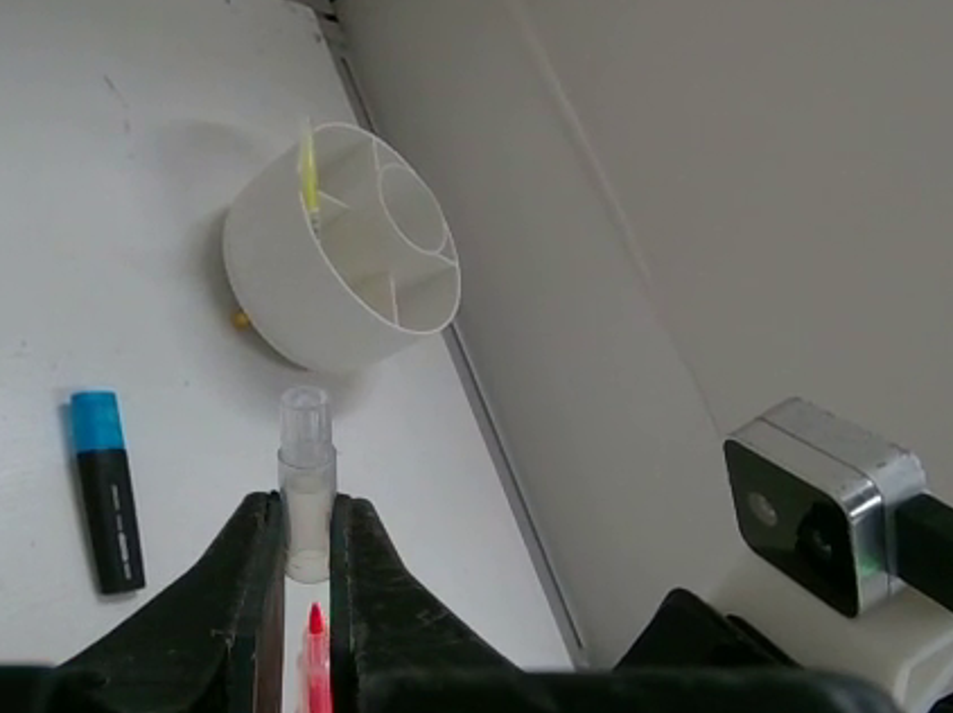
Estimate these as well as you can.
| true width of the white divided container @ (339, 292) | 5.6 in. |
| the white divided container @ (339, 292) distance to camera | 20.2 in. |
